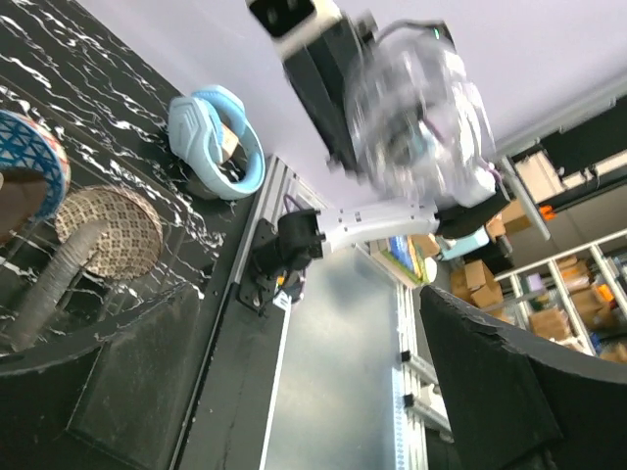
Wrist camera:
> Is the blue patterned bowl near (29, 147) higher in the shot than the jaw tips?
Yes.
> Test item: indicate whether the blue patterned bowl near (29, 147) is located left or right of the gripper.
Confirmed: left.
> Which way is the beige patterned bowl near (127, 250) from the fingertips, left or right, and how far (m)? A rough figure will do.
0.22 m left to line up with the beige patterned bowl near (127, 250).
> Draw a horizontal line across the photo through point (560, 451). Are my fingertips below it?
No.
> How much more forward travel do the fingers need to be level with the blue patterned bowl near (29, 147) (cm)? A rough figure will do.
22 cm ahead.
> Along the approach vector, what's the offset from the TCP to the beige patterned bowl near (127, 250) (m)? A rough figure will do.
About 0.19 m, forward only.
